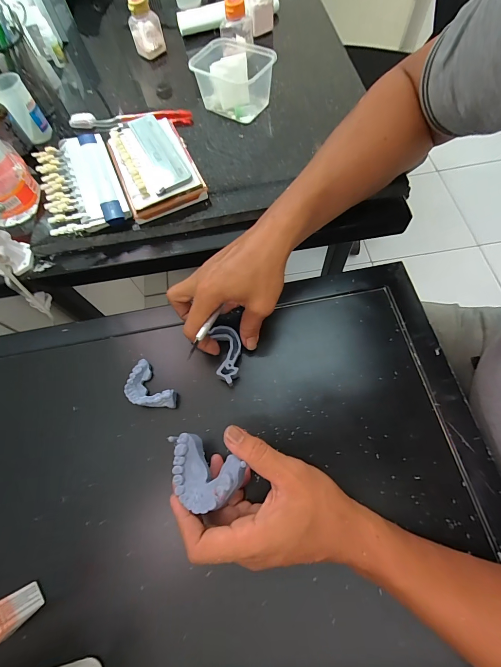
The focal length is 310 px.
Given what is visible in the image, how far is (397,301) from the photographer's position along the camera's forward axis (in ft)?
1.302

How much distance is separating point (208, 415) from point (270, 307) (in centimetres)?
14.4

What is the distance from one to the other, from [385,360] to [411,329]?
0.170 ft

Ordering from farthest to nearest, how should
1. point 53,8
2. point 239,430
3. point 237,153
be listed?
1. point 53,8
2. point 237,153
3. point 239,430

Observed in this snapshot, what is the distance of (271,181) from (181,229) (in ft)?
0.428

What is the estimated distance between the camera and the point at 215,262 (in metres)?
0.318

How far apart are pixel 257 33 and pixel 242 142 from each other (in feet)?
0.881

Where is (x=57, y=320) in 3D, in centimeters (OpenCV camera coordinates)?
(-42.5, -3.1, 65.5)

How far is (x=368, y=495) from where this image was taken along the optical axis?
322 mm

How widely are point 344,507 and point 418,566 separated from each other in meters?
0.064

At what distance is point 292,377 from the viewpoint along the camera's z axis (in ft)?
1.201

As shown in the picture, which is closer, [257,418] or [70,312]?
[257,418]

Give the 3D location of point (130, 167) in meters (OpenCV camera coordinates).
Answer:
(-0.151, -0.208, 0.371)

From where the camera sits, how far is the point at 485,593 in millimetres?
251

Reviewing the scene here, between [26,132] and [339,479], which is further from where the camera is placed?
[26,132]

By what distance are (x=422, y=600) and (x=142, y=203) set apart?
0.452m

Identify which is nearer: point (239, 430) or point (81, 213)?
point (239, 430)

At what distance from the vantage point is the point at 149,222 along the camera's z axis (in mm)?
374

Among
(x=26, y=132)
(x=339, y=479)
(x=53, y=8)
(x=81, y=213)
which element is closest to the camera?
(x=339, y=479)

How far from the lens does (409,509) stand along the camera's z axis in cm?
31.5

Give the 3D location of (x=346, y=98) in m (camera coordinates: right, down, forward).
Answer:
(0.134, -0.335, 0.435)

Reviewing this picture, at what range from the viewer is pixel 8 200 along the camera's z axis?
37.7cm

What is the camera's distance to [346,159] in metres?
0.311
